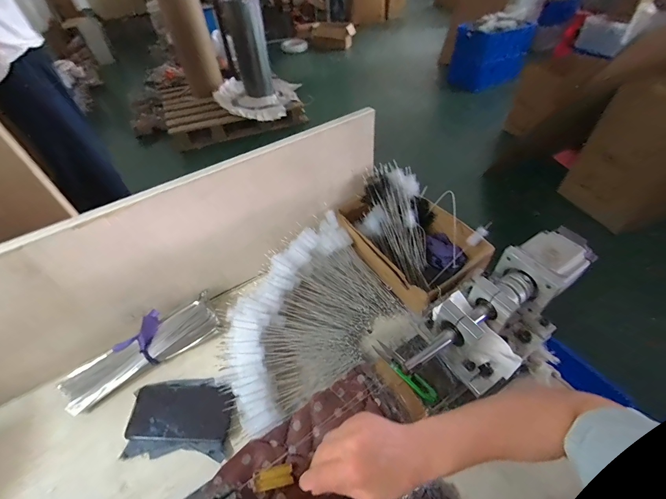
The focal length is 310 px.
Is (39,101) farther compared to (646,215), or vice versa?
(39,101)

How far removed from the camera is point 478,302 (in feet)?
1.478

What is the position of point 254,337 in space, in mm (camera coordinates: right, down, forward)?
(-129, 146, 512)

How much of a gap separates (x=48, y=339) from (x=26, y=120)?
133.8 cm

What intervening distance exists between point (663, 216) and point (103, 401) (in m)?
1.684

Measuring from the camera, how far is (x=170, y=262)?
1.818 feet

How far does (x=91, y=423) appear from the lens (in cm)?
50.5

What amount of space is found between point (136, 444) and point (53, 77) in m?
1.639

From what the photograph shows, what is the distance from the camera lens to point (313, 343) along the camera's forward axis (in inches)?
21.70

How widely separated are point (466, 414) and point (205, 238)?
18.93 inches

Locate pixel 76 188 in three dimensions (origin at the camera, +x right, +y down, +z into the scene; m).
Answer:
(-1.262, -0.301, 1.521)

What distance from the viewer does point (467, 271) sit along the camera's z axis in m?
0.547

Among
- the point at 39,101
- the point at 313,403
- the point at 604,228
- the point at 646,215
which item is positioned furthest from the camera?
the point at 604,228

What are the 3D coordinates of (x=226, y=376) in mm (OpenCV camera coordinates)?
(-166, 199, 483)

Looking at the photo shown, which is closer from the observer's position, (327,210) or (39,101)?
(327,210)

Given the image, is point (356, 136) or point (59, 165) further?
point (59, 165)

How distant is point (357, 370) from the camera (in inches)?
18.97

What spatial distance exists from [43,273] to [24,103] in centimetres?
136.3

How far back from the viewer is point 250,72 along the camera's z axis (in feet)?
7.974

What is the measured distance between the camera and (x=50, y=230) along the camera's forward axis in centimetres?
42.3

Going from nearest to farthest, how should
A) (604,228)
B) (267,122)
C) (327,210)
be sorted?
(327,210) < (604,228) < (267,122)

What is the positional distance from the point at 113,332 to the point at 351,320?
43.5 centimetres

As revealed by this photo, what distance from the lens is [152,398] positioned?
51.3cm
